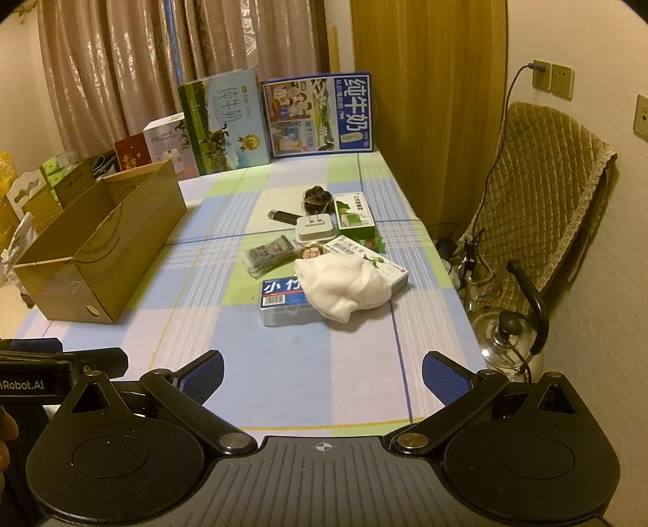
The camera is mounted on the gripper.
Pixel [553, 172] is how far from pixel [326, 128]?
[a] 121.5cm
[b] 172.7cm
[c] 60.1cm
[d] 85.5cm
c
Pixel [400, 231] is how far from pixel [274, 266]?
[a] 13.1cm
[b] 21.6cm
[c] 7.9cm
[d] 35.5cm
b
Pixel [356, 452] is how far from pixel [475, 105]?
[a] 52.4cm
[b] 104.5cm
b
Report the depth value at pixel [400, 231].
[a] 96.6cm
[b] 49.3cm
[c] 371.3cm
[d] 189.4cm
b
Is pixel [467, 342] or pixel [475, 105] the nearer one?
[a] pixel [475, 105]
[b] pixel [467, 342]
b
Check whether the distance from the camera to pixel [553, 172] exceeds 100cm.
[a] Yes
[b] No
b
